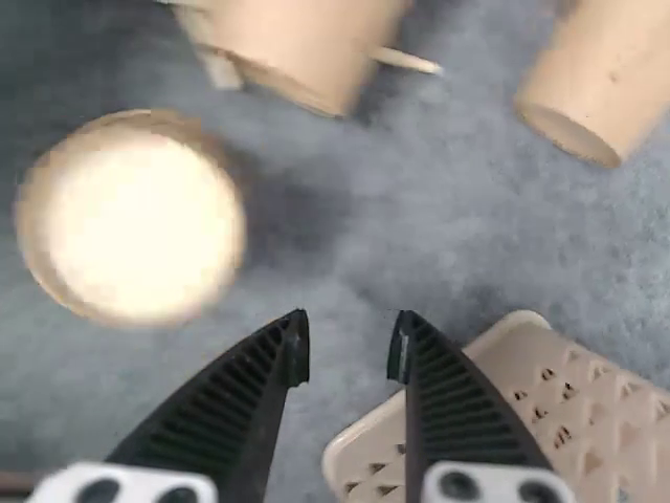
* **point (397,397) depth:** 0.248 m
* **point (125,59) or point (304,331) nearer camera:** point (304,331)
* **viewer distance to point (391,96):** 0.220 m
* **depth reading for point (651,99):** 0.181 m
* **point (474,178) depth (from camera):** 0.235 m
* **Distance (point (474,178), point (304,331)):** 0.143 m
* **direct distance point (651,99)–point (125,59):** 0.210 m
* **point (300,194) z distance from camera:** 0.220 m
